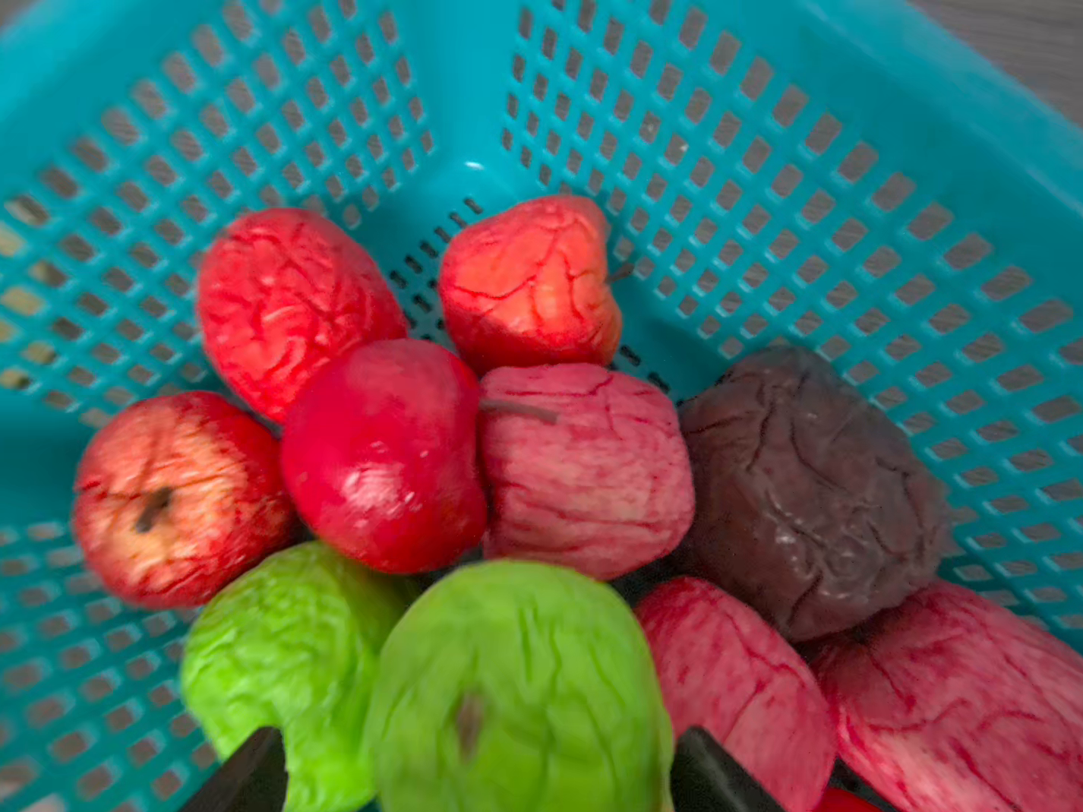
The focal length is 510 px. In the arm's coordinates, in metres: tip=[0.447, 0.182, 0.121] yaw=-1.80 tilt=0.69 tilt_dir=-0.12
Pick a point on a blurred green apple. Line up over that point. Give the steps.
Blurred green apple: at (519, 734)
Where the gripper would land: (495, 750)
Error right in the image ≈ 0.004 m
Error up in the image ≈ 0.007 m
Image right, in the arm's axes = (cos(yaw), sin(yaw)) = (cos(-1.80), sin(-1.80)) = (-0.227, -0.974)
Image up, in the arm's axes = (-sin(yaw), cos(yaw)) = (0.974, -0.227)
Move = error right × image right + error up × image up = 0.004 × (-0.227, -0.974) + 0.007 × (0.974, -0.227) = (0.006, -0.005) m
Target = tip + move = (0.447, 0.182) + (0.006, -0.005) = (0.453, 0.177) m
Length of the move = √(0.006² + (-0.005)²) = 0.008 m
Lined up to begin with (within 0.02 m)? 0.008 < 0.02, so yes
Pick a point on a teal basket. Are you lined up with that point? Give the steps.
Teal basket: at (968, 238)
Where the gripper would land: (495, 750)
Error right in the image ≈ 0.105 m
Error up in the image ≈ 0.100 m
Image right, in the arm's axes = (cos(yaw), sin(yaw)) = (cos(-1.80), sin(-1.80)) = (-0.227, -0.974)
Image up, in the arm's axes = (-sin(yaw), cos(yaw)) = (0.974, -0.227)
Move = error right × image right + error up × image up = 0.105 × (-0.227, -0.974) + 0.100 × (0.974, -0.227) = (0.074, -0.125) m
Target = tip + move = (0.447, 0.182) + (0.074, -0.125) = (0.521, 0.057) m
Length of the move = √(0.074² + (-0.125)²) = 0.145 m
Lined up (within 0.02 m)? 0.145 ≥ 0.02, so no
